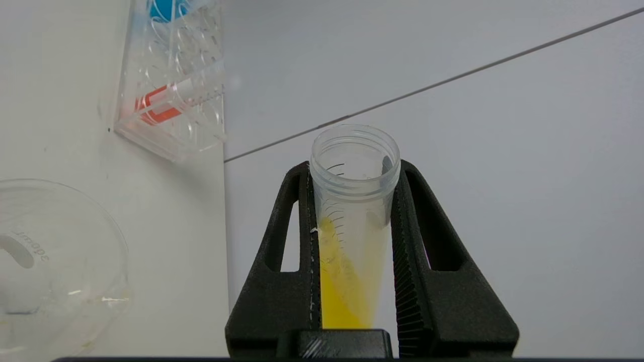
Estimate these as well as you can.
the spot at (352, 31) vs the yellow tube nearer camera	the yellow tube
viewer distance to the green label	not in this picture
